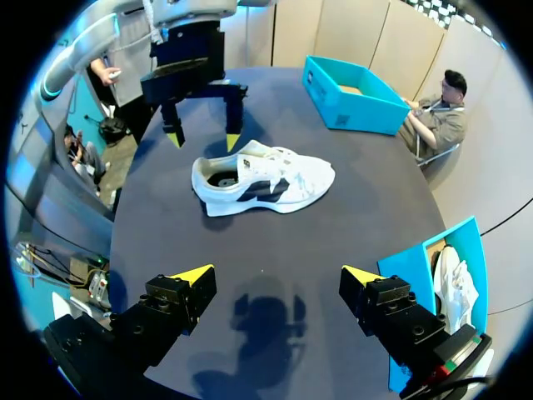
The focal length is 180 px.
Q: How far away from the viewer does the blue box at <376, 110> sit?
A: 0.429 m.
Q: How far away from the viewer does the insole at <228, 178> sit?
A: 0.344 m.
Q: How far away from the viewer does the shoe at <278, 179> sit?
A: 0.309 m.
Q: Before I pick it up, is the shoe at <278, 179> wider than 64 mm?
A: Yes.
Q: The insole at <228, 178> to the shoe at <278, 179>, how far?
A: 0.107 m.
